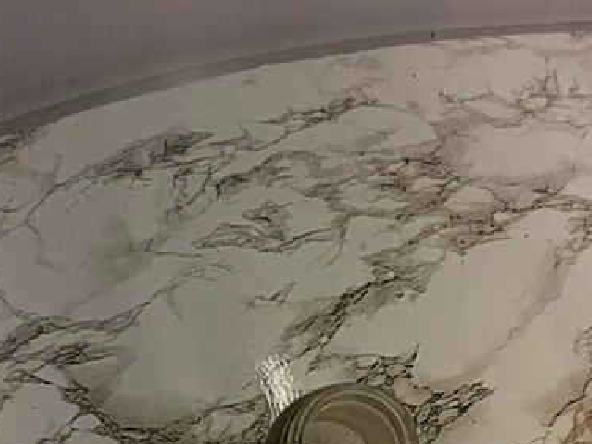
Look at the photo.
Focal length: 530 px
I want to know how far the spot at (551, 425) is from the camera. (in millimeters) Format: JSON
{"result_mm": 300}
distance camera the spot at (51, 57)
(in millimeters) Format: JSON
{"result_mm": 402}
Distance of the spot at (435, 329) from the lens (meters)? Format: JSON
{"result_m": 0.334}
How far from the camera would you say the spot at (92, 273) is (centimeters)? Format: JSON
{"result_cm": 34.2}
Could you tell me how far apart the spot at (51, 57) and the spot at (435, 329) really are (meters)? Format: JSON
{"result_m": 0.369}
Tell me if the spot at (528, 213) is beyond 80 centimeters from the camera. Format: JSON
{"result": false}
